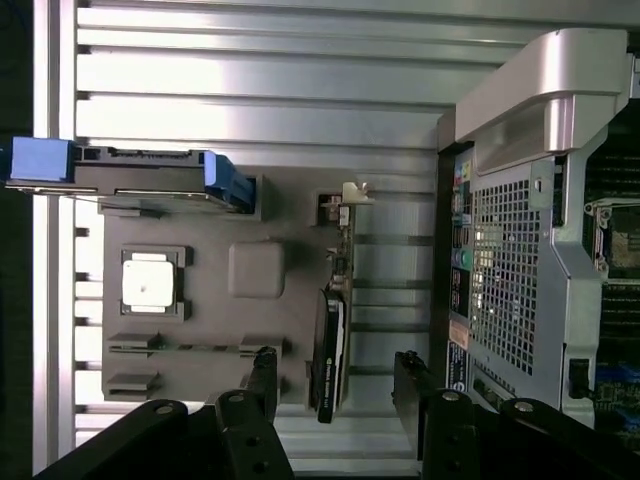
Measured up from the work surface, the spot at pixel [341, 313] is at 8.2 cm.
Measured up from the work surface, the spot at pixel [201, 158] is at 15.6 cm.
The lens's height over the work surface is 35.2 cm.
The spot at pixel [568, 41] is 16.6 cm above the work surface.
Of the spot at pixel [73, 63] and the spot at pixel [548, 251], the spot at pixel [73, 63] is lower.
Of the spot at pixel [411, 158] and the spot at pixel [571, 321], the spot at pixel [411, 158] is lower.
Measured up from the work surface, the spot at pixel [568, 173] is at 15.2 cm.
